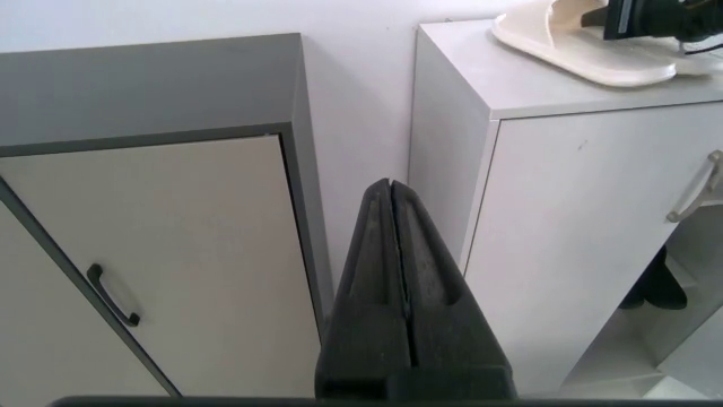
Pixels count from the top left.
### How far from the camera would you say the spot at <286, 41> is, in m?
0.54 m

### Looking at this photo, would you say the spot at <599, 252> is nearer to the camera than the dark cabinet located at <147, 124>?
no

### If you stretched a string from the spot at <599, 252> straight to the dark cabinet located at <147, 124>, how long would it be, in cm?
58 cm

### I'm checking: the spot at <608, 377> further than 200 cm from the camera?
no

